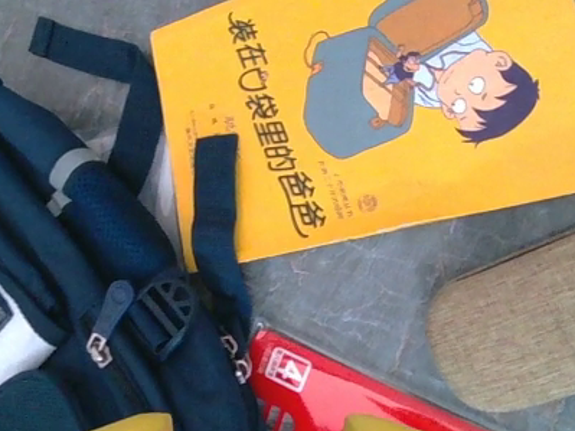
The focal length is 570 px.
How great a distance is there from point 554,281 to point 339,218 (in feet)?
0.321

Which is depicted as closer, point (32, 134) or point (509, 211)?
point (509, 211)

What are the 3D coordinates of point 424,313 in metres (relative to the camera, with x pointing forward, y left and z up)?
(0.284, -0.068, -0.049)

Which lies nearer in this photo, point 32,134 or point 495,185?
point 495,185

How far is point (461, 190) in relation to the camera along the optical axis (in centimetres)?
26.0

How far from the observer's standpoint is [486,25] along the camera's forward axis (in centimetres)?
26.3

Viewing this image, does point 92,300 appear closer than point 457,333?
No

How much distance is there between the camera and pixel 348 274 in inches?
11.71

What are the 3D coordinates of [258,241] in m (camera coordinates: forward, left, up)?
(0.293, 0.015, -0.014)

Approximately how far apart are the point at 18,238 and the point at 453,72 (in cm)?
24.1

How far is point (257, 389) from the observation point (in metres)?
0.305

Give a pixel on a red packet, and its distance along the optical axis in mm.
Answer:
[327, 392], 293 mm

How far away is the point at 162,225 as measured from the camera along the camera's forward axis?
334 mm

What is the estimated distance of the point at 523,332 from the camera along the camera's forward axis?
0.235 metres

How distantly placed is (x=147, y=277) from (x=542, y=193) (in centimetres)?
18.9

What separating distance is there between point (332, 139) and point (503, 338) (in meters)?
0.121

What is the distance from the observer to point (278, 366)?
0.992ft

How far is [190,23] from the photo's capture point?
31.8 cm
